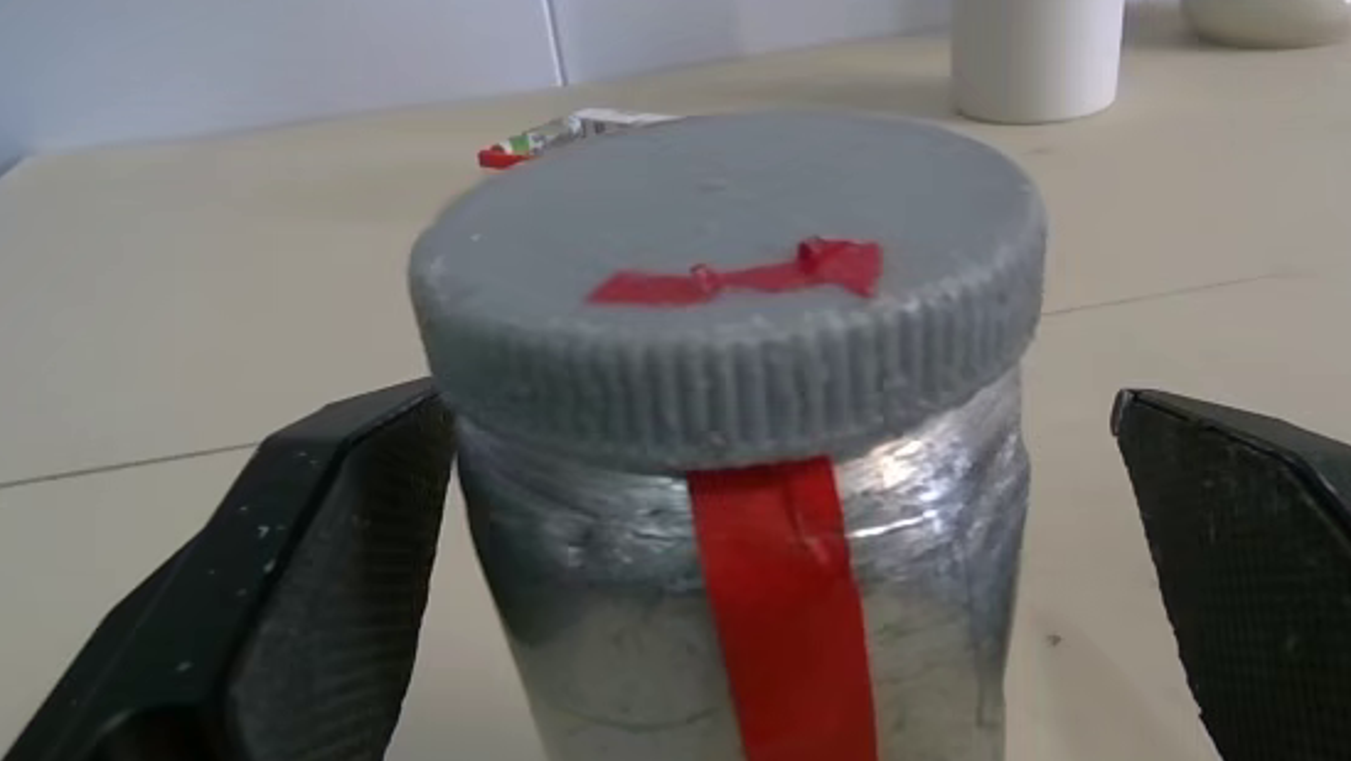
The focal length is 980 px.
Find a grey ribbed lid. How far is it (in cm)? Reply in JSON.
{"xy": [739, 378], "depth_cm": 5.7}
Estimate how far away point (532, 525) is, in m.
0.072
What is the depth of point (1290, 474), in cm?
7.2
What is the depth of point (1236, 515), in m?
0.078
